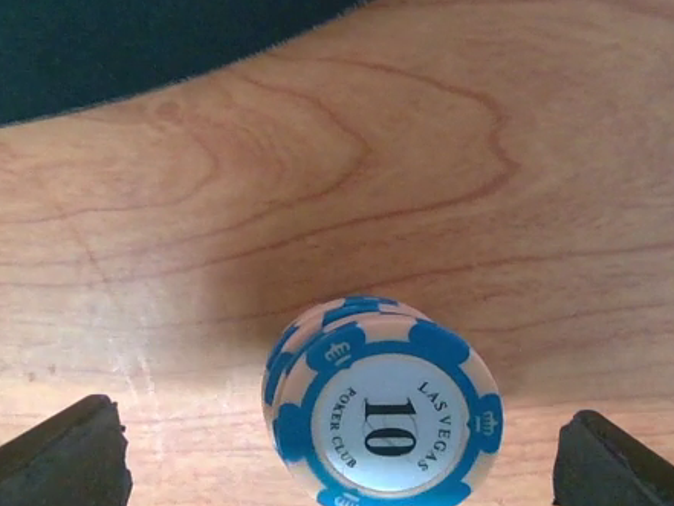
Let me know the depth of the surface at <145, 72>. 111 mm
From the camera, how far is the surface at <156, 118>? 115 mm
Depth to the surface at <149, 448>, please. 132 mm
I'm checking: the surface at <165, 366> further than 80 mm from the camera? yes
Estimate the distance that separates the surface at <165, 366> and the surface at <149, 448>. 20 mm
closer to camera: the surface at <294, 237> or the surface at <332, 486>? the surface at <332, 486>
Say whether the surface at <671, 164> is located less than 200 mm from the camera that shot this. yes
